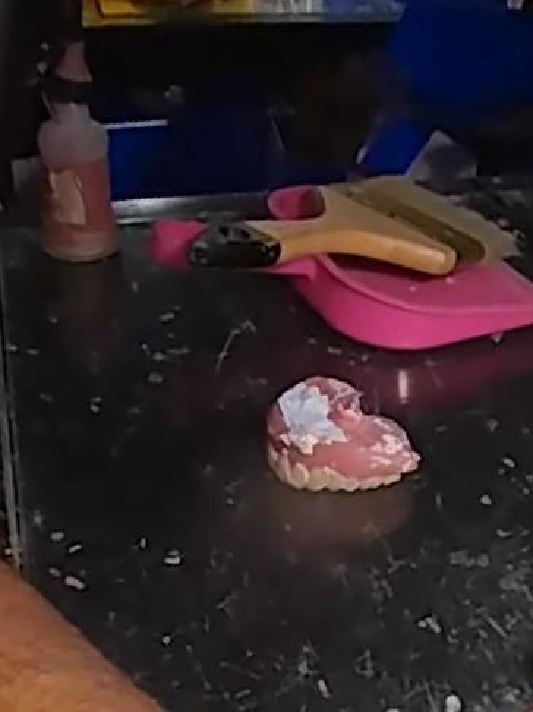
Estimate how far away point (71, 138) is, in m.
0.504
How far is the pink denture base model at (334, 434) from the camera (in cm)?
40.8
